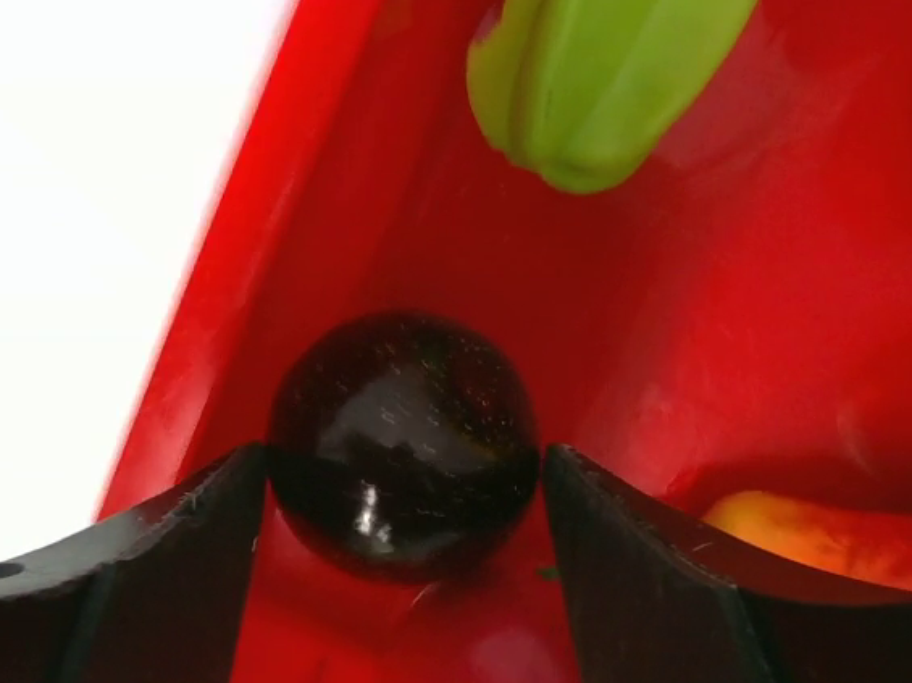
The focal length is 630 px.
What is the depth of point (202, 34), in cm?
18.0
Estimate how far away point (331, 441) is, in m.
0.140
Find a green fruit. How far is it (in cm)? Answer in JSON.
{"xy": [610, 75], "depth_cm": 11.8}
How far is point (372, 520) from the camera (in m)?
0.139
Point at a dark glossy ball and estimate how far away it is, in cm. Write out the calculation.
Location: (404, 438)
Opposite edges: (403, 312), (403, 583)
Span in the image = 583 - 312 = 271 px
True span ≈ 6.4 cm
Distance from the camera = focal length · true span / span in the image = 630 · 6.4 / 271 = 14.9 cm
